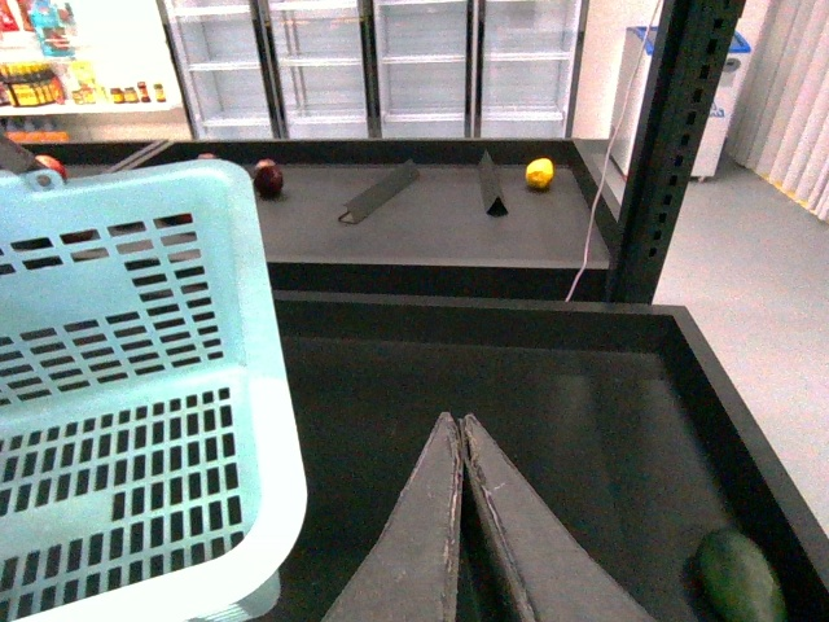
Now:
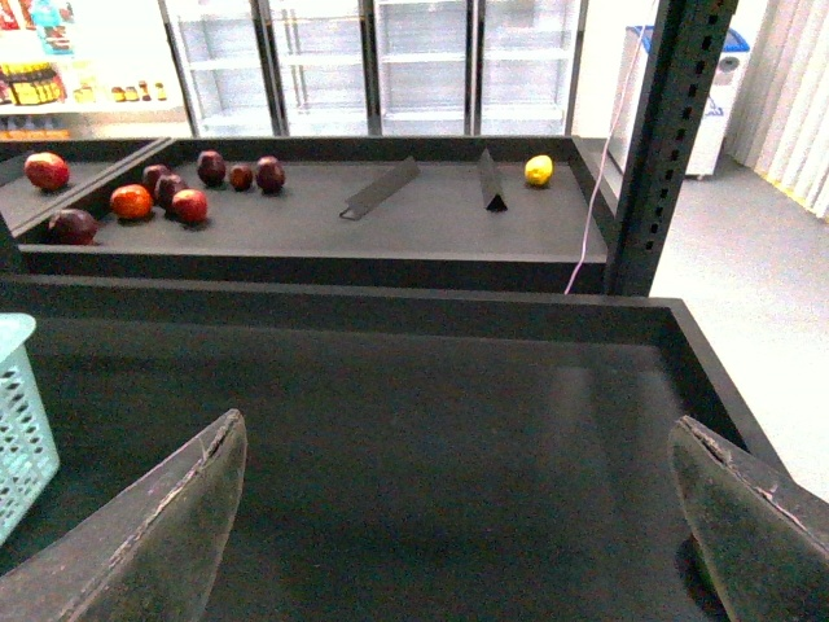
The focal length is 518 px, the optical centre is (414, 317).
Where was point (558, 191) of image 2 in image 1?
[560, 194]
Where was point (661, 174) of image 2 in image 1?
[665, 179]
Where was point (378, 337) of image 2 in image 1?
[377, 345]
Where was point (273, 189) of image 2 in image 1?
[272, 193]
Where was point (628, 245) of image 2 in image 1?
[631, 251]
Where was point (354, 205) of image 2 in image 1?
[353, 209]
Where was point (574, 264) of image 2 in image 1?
[576, 271]
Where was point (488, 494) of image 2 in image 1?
hidden
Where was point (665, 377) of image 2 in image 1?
[669, 387]
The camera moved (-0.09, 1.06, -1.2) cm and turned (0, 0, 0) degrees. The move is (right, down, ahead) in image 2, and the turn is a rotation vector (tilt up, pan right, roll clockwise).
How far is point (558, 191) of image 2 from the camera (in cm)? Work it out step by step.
In image 1: (560, 194)
Lens distortion: small
With the camera's turn undone = (560, 194) rotated by (0, 0, 0) degrees = (560, 194)
Parallax in y = 194 - 191 = 3 px, too small to triangulate
Estimated depth: about 125.9 cm
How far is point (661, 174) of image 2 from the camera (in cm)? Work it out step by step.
In image 1: (665, 179)
Lens distortion: small
With the camera's turn undone = (665, 179) rotated by (0, 0, 0) degrees = (665, 179)
Parallax in y = 179 - 174 = 5 px, too small to triangulate
Estimated depth: about 65.0 cm
